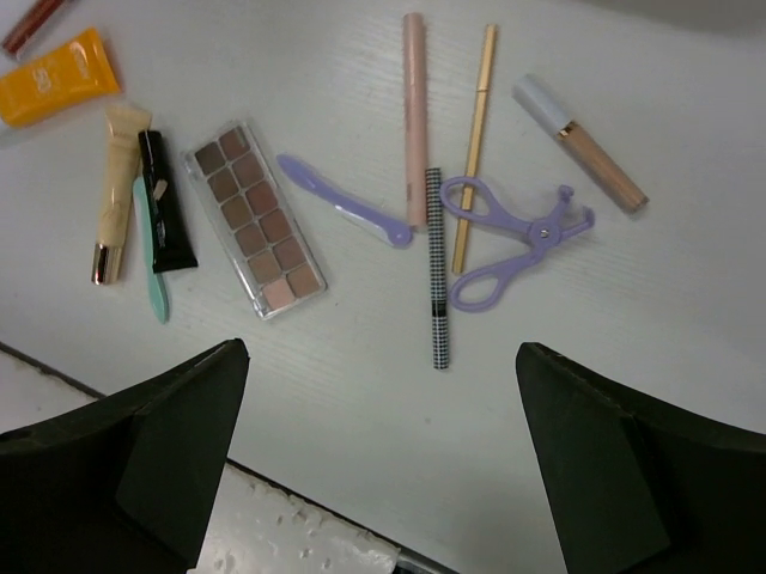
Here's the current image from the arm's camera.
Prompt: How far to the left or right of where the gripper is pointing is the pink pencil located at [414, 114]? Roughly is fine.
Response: right by 21 millimetres

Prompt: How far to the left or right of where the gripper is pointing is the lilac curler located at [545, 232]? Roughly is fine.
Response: right by 98 millimetres

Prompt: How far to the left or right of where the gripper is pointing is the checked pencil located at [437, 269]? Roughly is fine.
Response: right by 36 millimetres

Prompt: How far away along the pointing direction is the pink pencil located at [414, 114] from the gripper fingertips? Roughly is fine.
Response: approx. 190 millimetres

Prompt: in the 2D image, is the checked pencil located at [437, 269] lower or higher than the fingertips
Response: higher

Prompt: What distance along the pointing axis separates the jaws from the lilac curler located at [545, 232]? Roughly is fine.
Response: approx. 125 millimetres

